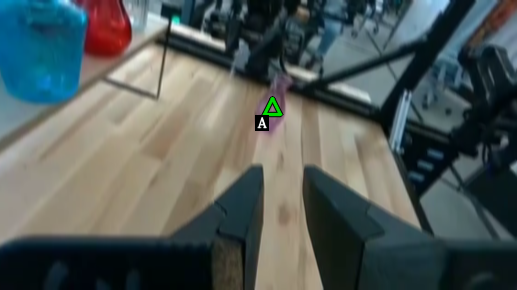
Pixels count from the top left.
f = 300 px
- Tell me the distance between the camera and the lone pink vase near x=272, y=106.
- 57.5 cm
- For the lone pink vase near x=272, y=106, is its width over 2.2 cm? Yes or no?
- yes
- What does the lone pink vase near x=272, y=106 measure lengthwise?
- 12.1 cm
